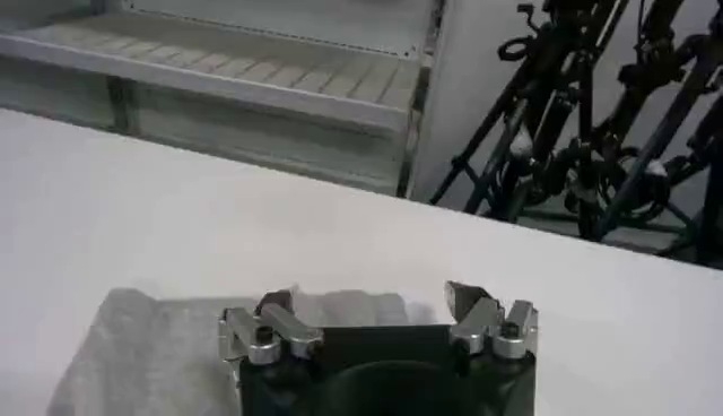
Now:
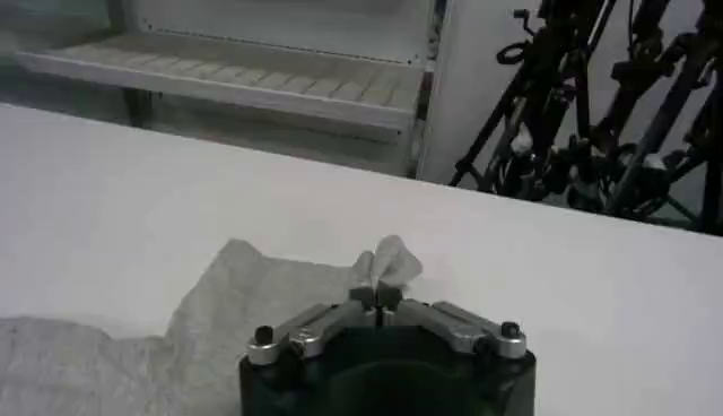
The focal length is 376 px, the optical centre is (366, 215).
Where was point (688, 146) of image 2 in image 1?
[691, 151]
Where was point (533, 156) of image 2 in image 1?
[533, 161]
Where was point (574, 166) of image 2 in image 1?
[573, 169]
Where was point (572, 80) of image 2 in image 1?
[576, 84]
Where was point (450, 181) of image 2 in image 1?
[445, 177]
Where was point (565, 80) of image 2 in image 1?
[569, 83]
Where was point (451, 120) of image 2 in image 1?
[447, 116]
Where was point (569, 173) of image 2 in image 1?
[567, 174]
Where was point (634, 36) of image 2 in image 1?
[642, 36]
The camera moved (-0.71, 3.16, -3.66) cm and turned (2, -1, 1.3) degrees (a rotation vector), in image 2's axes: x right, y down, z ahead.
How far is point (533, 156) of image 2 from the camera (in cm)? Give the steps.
Same point in image 1: (533, 161)
Lens distortion: small
With the camera's turn undone = (533, 161) rotated by (-2, 1, -1.3) degrees = (539, 170)
Shift in y = 170 − 156 = 14 px
Pixels from centre = 170 − 215 = -45 px
Depth = (focal length × move down − pixels from centre × move ahead) ÷ shift = (376 × 3.16 − (-45) × (-3.66)) ÷ 14 = (1188.16 − 164.7) ÷ 14 = 1023.46 ÷ 14 = 73.1 cm
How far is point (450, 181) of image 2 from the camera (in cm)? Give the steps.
Same point in image 1: (445, 177)
Lens distortion: small
With the camera's turn undone = (445, 177) rotated by (-2, 1, -1.3) degrees = (451, 188)
Shift in y = 188 − 181 = 7 px, too small to triangulate
Estimated depth ≈ 123.0 cm
